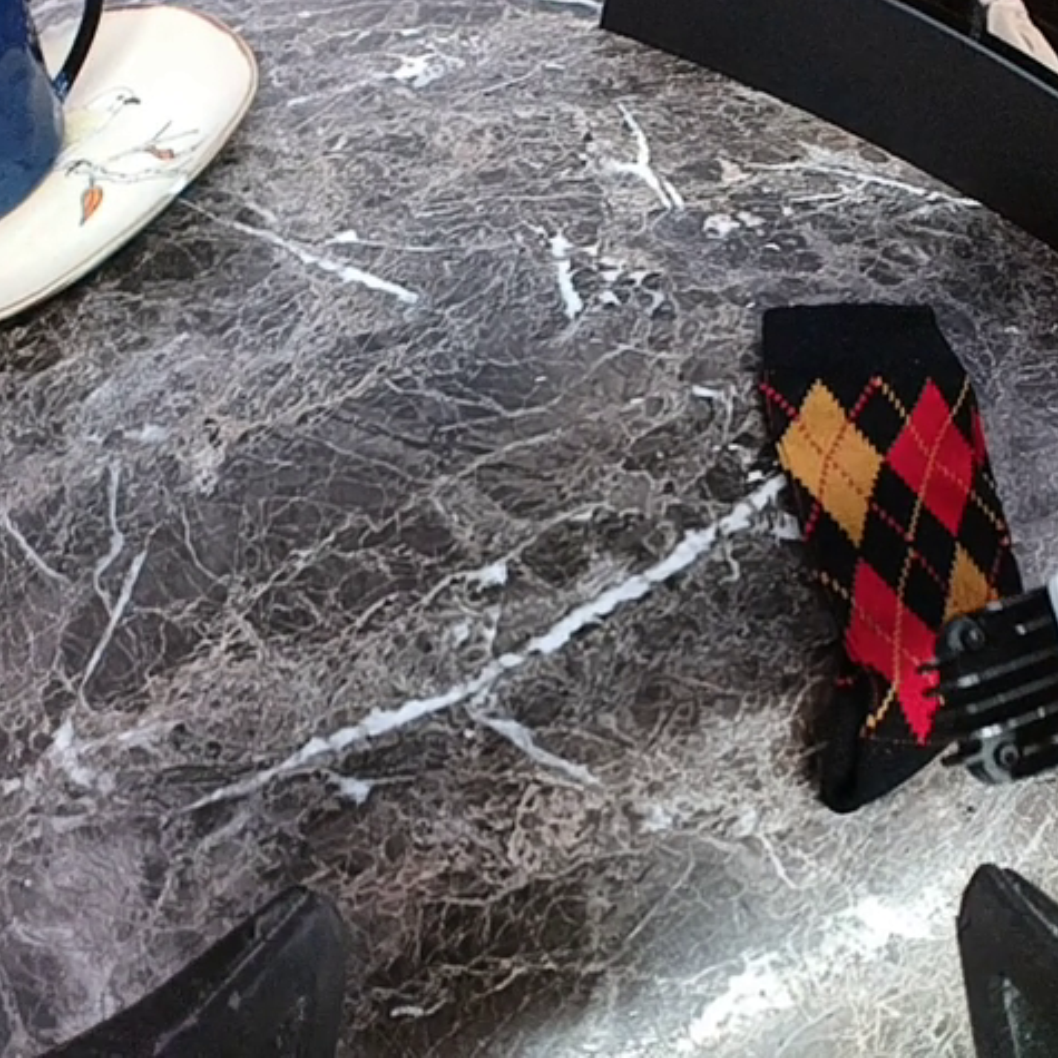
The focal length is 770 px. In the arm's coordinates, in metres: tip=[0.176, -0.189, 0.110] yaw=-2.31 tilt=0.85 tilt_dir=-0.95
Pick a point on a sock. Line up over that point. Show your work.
Sock: at (874, 422)
Spot straight below the gripper: (564, 888)
Gap right in the picture ≈ 0.104 m
Gap up in the picture ≈ 0.147 m
Picture right, in the arm's axes = (cos(yaw), sin(yaw)) = (cos(-2.31), sin(-2.31)) = (-0.674, -0.739)
Picture up, in the arm's axes = (-sin(yaw), cos(yaw)) = (0.739, -0.674)
Move = gap right × picture right + gap up × picture up = 0.104 × (-0.674, -0.739) + 0.147 × (0.739, -0.674) = (0.039, -0.176) m
New position = tip + move = (0.176, -0.189) + (0.039, -0.176) = (0.215, -0.365) m
Distance to move = √(0.039² + (-0.176)²) = 0.180 m
Lined up already (within 0.02 m)? 0.180 ≥ 0.02, so no
